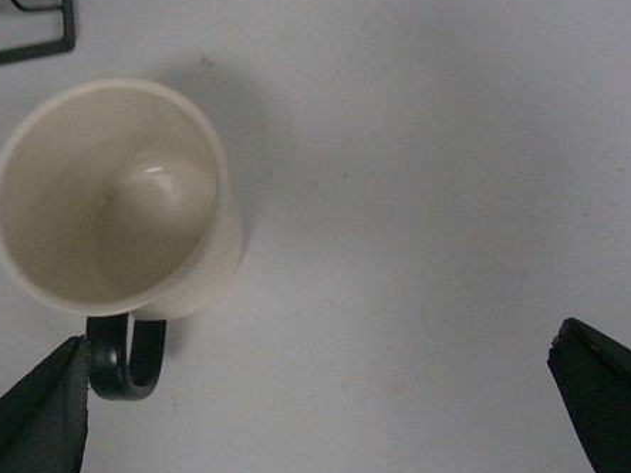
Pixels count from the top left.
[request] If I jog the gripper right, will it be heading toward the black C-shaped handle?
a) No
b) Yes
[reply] a) No
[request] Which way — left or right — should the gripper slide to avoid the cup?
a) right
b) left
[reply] a) right
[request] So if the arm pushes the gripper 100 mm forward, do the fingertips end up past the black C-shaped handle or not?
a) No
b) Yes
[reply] b) Yes
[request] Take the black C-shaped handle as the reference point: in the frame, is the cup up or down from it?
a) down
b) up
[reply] b) up
